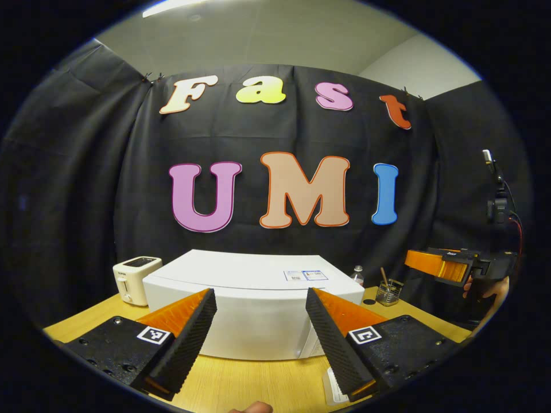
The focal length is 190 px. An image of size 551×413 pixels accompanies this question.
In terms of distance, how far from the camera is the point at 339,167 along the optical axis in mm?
660

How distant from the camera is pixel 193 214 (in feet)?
2.101

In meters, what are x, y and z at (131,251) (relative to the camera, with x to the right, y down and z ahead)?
(-0.633, 0.227, 0.607)

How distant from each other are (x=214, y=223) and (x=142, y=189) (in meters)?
0.387

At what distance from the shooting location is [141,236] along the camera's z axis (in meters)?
0.627

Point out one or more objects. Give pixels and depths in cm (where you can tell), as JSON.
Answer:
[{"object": "wooden table", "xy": [249, 384]}, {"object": "white microwave oven", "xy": [251, 287], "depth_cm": 28.7}]

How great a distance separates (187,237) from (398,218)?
87.9 centimetres

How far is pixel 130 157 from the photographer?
0.638m

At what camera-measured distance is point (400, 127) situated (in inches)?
26.73

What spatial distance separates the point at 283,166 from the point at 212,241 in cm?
40.7

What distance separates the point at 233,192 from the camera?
0.643 meters

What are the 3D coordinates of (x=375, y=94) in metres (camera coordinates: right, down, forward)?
(0.574, -0.702, 0.720)

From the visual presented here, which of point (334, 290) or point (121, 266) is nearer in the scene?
point (334, 290)

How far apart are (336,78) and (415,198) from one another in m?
0.808

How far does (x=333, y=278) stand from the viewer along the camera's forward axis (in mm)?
335

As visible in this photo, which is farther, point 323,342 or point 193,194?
point 193,194

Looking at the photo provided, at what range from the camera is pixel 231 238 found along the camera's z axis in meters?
0.640
